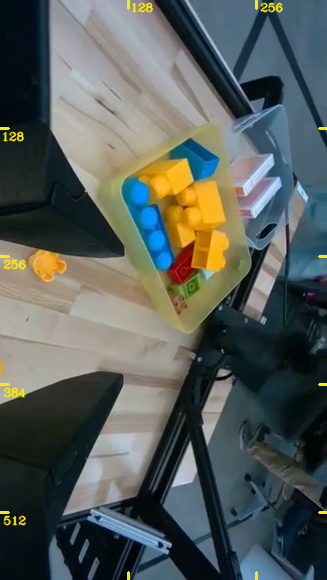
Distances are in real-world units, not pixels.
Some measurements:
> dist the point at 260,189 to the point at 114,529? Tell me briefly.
That's roughly 0.647 meters.
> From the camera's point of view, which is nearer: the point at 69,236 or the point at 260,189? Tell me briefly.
Going with the point at 69,236.
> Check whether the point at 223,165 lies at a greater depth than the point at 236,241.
no
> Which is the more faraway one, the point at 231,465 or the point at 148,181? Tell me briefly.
The point at 231,465 lies farther out.
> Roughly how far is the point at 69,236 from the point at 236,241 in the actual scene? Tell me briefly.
About 0.460 meters apart.
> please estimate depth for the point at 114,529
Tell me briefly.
Roughly 0.510 meters.
